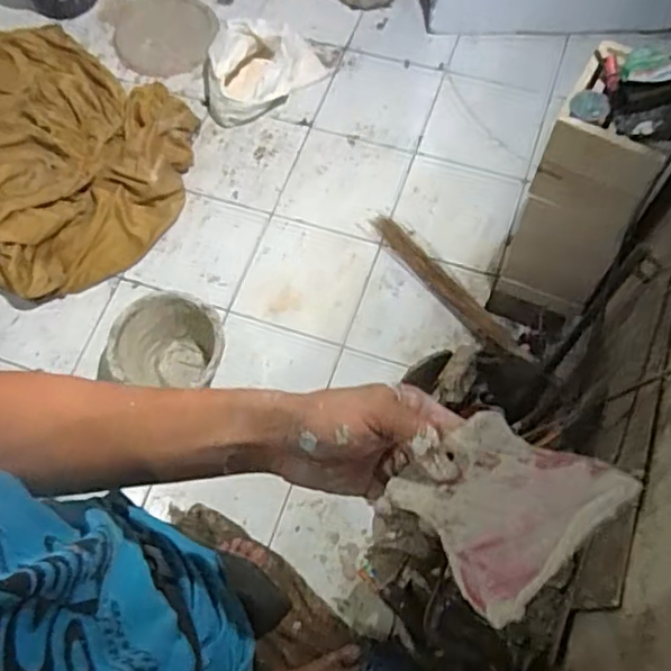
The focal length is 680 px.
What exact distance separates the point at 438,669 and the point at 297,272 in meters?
0.968

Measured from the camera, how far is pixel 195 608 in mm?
502

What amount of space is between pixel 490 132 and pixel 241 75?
72.9cm

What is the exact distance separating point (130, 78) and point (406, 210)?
0.952m

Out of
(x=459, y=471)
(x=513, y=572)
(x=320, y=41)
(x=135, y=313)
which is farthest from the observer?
(x=320, y=41)

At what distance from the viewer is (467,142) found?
6.051 ft

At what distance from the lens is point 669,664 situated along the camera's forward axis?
2.363 feet

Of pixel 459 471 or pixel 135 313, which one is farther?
pixel 135 313

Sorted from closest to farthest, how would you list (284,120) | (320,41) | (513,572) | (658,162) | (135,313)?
(513,572) < (658,162) < (135,313) < (284,120) < (320,41)

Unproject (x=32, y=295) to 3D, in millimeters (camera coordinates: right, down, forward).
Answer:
(-751, -99, 1651)

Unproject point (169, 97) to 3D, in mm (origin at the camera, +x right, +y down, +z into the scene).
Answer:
(-463, -659, 1885)

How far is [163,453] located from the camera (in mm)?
448

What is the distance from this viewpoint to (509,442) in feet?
1.438

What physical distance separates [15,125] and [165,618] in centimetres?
183.8

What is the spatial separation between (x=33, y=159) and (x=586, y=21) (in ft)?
5.873

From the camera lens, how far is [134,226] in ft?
5.741

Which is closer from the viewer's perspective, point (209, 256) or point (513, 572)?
point (513, 572)

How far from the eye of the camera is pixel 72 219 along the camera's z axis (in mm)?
1736

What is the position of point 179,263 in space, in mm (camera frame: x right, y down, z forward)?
(-402, -184, 1732)

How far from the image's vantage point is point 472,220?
1.721 metres

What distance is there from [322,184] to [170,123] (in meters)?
0.445

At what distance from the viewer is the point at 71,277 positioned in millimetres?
1683

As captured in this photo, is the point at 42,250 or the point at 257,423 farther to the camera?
the point at 42,250
